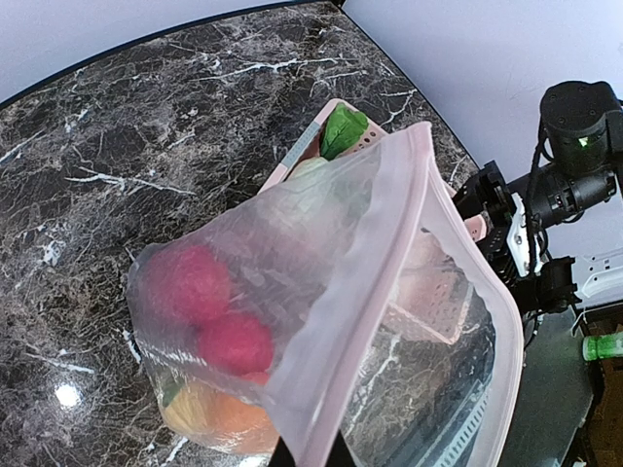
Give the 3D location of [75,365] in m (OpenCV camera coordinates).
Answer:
(-0.245, 0.140, 0.283)

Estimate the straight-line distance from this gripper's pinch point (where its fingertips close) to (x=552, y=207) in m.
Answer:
0.281

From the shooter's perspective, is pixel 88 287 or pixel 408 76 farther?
pixel 408 76

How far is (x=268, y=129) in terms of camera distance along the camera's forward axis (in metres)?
0.462

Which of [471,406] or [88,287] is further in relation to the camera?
[471,406]

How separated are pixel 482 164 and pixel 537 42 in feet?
1.022

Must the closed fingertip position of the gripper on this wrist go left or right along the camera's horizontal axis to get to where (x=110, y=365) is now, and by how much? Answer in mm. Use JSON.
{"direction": "left", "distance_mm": 209}

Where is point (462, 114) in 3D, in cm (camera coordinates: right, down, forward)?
(35.4, -26.7, 65.0)

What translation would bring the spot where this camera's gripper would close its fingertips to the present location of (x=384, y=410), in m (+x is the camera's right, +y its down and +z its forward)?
(0.106, 0.181, 0.306)

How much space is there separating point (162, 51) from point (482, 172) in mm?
480

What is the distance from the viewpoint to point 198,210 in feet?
1.276

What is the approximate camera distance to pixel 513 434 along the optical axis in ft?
1.516

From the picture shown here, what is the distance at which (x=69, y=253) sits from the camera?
31.5 cm

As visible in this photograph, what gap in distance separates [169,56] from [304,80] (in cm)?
22.4

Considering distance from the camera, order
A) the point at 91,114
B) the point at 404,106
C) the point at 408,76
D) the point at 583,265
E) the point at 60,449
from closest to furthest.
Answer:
the point at 60,449 < the point at 91,114 < the point at 583,265 < the point at 404,106 < the point at 408,76

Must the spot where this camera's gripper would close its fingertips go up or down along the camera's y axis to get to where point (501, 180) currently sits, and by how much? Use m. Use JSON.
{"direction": "up", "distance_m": 0.104}

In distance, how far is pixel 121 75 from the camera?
0.400 m

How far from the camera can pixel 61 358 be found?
0.279 metres

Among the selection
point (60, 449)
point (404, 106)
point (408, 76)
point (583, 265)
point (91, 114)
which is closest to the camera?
point (60, 449)

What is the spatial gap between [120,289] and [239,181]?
7.86 inches

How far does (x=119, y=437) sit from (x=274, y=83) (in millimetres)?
531

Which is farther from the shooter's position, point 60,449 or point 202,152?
point 202,152

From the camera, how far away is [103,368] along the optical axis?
29.5 centimetres

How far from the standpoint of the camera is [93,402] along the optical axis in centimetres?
27.8

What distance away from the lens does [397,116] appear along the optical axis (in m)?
0.581

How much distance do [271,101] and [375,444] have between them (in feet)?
1.683

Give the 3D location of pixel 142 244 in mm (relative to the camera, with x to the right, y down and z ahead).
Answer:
(-183, 11, 352)
